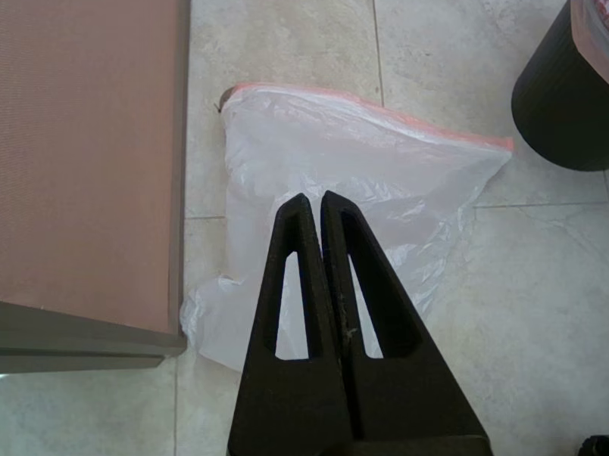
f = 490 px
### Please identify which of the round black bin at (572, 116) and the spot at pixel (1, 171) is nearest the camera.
The spot at pixel (1, 171)

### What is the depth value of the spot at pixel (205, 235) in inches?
27.4 inches

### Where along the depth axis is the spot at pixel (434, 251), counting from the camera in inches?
25.1 inches

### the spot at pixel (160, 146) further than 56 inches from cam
Nope

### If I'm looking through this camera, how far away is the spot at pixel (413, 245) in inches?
24.7 inches

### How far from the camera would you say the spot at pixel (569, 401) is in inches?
25.5 inches

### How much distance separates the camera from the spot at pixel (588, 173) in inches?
28.9 inches

